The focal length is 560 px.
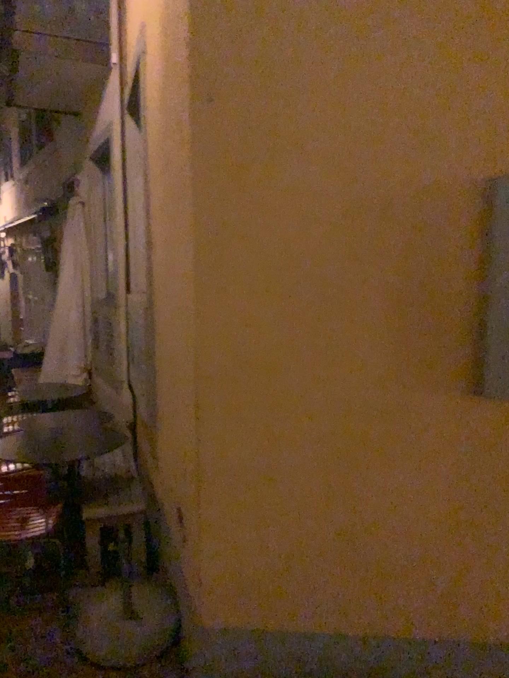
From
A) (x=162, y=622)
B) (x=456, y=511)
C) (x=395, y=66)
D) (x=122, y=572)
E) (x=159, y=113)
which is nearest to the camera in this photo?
(x=395, y=66)

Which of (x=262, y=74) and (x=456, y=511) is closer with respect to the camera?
(x=262, y=74)

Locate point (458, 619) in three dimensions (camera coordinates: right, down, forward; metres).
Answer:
(0.73, 1.02, 1.99)

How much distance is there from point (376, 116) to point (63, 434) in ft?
9.23

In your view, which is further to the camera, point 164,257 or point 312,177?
point 164,257

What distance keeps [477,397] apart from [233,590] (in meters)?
1.11

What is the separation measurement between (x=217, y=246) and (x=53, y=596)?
224 cm

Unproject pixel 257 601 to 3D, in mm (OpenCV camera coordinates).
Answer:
(14, 986, 2051)

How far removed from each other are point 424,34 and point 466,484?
1.48 m

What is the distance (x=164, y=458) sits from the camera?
297 cm

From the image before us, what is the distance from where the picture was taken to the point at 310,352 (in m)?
1.92

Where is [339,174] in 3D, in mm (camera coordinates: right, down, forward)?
(280, -512, 1832)

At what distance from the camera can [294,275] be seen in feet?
6.19

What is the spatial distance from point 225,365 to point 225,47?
3.43ft

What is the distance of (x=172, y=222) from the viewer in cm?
274

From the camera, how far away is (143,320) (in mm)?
3281

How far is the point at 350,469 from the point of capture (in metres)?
1.95

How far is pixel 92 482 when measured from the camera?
141 inches

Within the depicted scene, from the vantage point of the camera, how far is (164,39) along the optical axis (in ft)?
9.07

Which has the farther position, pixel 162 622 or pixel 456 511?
pixel 162 622

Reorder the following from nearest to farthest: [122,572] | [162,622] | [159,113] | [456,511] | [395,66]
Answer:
[395,66] → [456,511] → [162,622] → [159,113] → [122,572]

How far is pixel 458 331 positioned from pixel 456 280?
17 cm

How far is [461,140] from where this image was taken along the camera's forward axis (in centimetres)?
178
